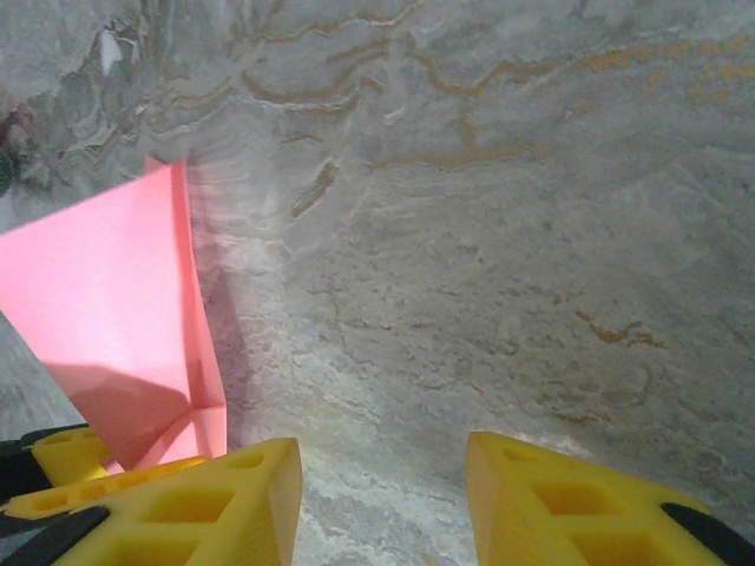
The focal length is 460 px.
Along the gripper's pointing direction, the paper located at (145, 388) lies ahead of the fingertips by 7.7 centimeters.
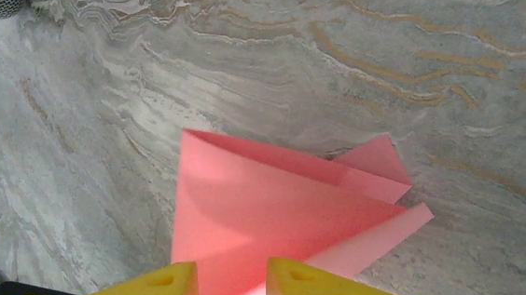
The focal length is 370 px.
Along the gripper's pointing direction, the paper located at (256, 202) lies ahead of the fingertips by 4.5 centimeters.
